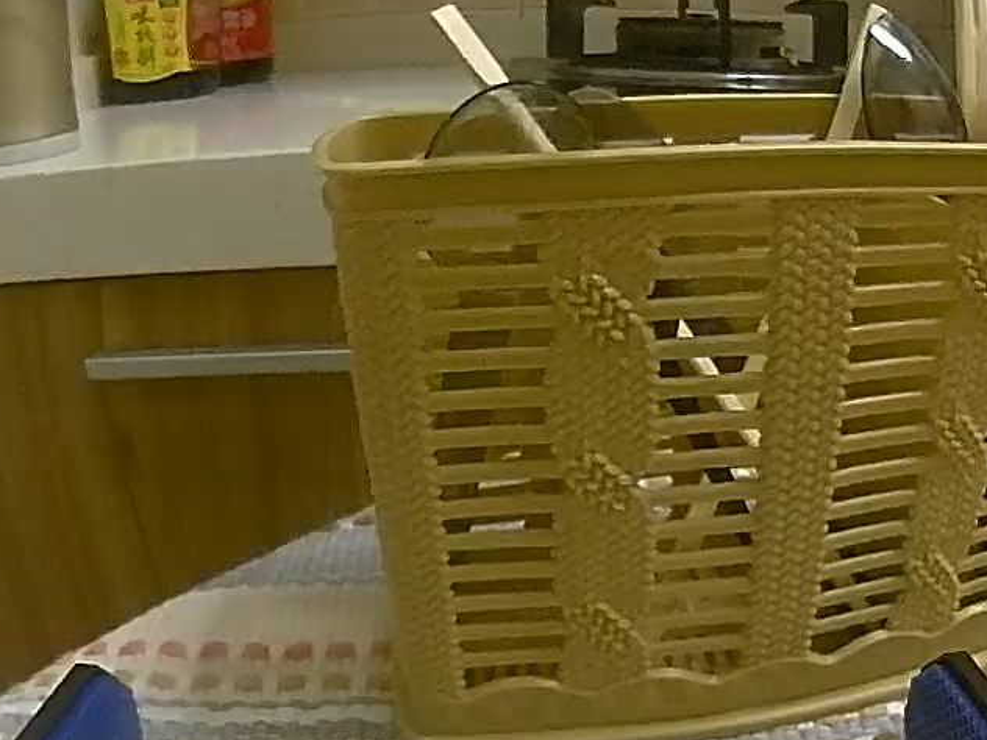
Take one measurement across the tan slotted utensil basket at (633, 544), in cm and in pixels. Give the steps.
Real size ~ 15.9 cm
Opposite edges: (726, 98), (767, 723)
Size in pixels = sqrt((767 - 726)**2 + (723 - 98)**2) = 626 px
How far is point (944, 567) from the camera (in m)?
0.218
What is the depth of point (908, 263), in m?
0.181
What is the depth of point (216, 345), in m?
0.416
